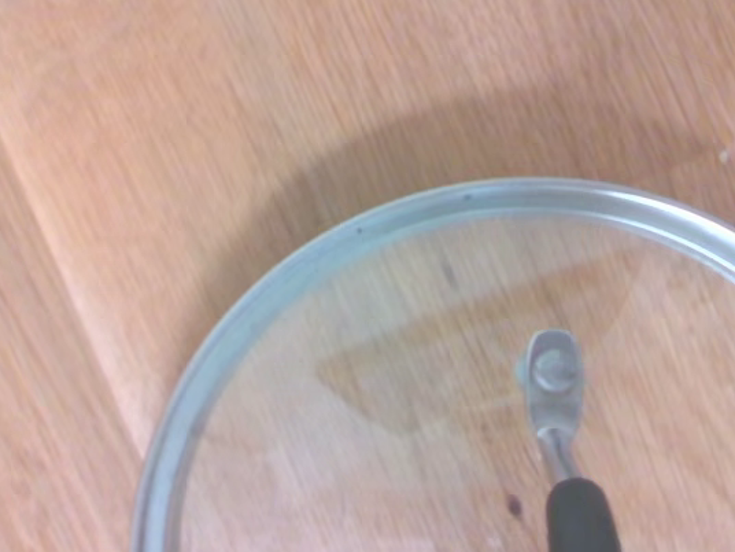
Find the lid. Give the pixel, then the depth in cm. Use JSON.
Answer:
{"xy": [402, 422], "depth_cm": 18.5}

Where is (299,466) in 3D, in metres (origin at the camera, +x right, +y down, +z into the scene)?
(-0.015, 0.043, 0.186)

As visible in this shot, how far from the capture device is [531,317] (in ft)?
0.598

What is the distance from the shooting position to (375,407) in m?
0.185

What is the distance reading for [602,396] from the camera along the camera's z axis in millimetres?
183

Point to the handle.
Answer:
[584, 545]

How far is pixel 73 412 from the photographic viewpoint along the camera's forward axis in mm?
188

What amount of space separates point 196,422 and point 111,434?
2.0cm

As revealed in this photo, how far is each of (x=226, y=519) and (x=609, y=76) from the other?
13.1 cm

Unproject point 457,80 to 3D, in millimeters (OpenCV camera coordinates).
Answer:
(20, -43, 183)

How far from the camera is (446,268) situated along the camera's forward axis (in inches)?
7.20

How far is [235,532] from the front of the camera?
0.615 ft

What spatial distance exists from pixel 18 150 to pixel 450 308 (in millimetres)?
102

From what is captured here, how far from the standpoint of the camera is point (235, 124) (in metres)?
0.184

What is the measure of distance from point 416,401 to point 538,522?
0.039 meters

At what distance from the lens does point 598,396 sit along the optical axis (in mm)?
183
